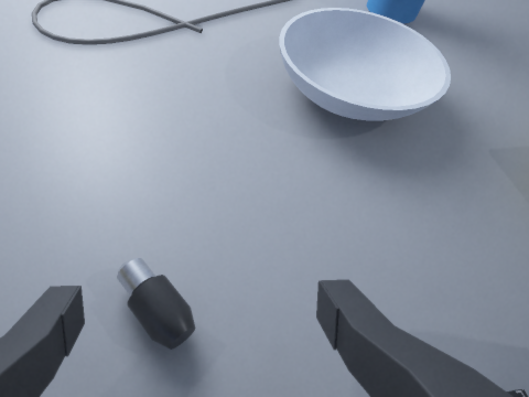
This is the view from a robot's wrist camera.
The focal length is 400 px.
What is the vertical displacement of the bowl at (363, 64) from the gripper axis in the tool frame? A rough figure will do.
Around 9 centimetres up, I think.

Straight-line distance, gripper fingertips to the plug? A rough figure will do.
About 2 centimetres straight-line.

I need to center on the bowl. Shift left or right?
For the bowl, it's right.

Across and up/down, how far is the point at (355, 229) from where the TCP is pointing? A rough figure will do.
About 8 centimetres to the right and 0 centimetres up.

